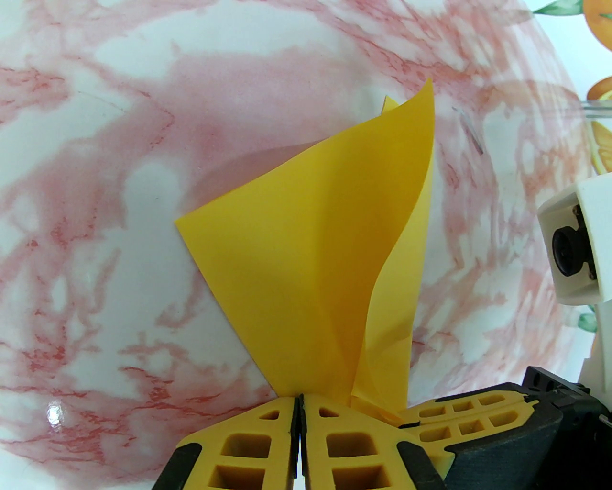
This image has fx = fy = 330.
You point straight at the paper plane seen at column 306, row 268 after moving 8 mm to the right and 39 mm up.
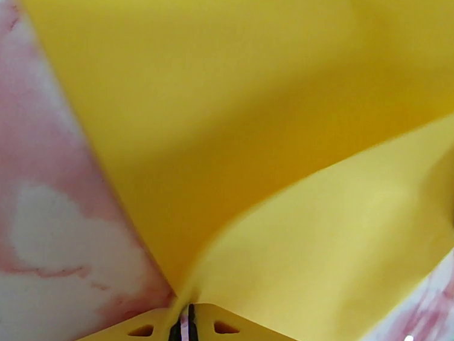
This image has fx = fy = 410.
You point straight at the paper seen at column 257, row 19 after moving 21 mm to the right and 64 mm up.
